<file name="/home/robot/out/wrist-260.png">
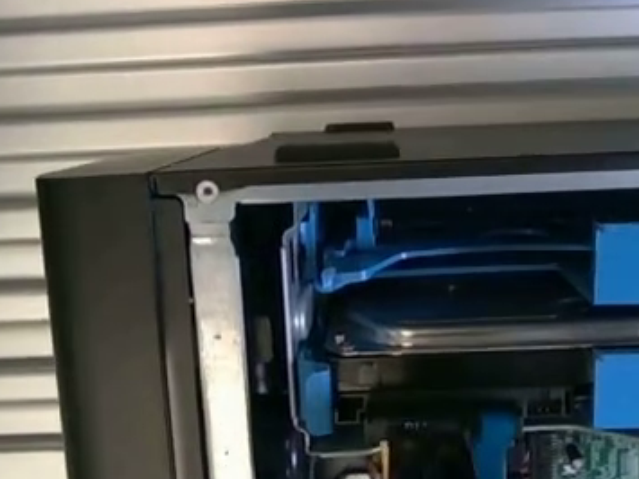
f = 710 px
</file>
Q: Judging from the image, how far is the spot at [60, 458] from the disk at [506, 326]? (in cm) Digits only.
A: 27.7
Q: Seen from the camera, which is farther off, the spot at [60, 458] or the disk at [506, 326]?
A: spot at [60, 458]
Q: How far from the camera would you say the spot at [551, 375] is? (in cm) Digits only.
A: 18.1
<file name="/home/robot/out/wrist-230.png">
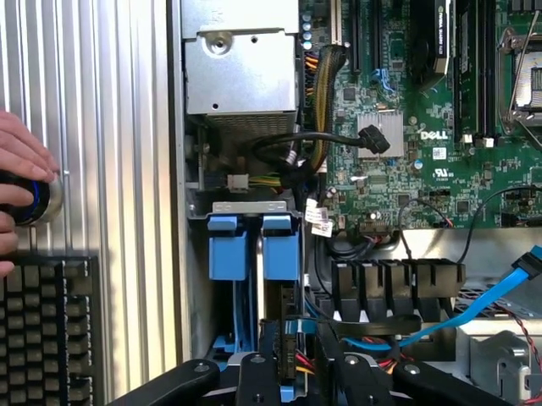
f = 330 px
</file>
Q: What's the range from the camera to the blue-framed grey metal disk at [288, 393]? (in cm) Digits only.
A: 19.9
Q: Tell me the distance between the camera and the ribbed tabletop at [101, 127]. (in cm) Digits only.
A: 36.8
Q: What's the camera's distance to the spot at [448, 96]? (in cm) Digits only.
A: 32.9
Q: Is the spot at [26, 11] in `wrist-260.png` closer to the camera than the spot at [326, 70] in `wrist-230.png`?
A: nope
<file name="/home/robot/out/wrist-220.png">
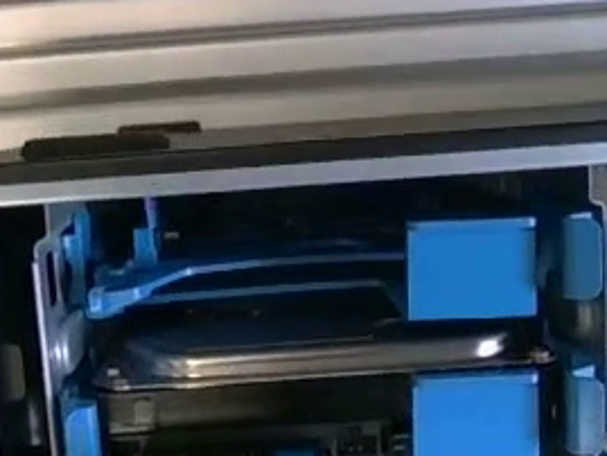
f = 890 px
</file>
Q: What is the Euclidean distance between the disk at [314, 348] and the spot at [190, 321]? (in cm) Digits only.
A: 3.4
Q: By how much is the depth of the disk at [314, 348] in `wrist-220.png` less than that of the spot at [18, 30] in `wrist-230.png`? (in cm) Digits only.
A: 17.3
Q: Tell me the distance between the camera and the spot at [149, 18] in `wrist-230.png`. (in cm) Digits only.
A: 36.3
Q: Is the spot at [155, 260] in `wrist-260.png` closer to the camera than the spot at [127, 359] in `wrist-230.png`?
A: yep
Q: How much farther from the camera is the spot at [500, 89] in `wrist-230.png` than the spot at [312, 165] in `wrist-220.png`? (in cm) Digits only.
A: 15.9
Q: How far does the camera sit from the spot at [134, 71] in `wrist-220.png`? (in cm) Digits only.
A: 33.4
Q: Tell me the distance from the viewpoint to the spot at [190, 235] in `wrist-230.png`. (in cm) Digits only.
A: 19.6
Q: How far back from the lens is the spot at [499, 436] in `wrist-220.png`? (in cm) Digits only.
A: 19.2
